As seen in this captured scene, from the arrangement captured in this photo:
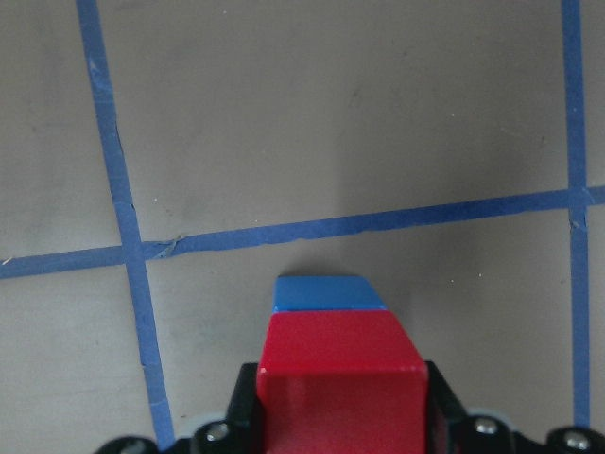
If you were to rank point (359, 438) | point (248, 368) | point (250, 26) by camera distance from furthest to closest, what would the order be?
point (250, 26) → point (248, 368) → point (359, 438)

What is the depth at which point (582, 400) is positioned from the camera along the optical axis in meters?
0.253

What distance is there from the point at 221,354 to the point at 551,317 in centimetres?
18.4

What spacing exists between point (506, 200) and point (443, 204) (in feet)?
0.110

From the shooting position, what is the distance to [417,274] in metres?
0.237

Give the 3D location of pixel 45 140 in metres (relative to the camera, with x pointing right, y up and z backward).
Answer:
(-0.129, 0.043, -0.219)

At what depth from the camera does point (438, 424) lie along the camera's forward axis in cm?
12.7

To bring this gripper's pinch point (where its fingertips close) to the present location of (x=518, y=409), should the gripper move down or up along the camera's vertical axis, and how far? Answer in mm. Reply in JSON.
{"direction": "down", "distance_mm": 47}

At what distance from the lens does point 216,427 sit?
0.113m

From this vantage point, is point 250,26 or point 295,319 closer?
point 295,319

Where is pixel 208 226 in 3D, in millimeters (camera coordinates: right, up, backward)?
(-50, 0, -228)

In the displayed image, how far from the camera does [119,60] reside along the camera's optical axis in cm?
21.5

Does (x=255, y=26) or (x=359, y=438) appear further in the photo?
(x=255, y=26)

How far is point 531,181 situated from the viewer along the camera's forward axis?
23.2 centimetres

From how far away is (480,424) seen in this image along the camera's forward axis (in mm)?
110

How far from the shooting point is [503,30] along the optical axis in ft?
0.723

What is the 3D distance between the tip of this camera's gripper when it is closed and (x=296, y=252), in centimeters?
8.6

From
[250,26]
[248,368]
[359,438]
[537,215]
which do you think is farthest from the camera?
[537,215]

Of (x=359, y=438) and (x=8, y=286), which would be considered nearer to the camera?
(x=359, y=438)

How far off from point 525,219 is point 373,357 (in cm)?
14.7

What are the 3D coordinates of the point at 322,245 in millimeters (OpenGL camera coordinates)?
(10, -10, -232)

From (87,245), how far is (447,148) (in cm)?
19.3

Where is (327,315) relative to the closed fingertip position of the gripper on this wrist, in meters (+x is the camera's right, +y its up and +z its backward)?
(-0.003, 0.023, -0.010)

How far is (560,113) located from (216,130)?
0.583 feet

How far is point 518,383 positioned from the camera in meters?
0.249

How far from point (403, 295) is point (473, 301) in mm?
39

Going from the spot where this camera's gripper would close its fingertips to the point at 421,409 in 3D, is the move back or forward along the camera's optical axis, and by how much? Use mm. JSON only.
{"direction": "back", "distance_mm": 31}
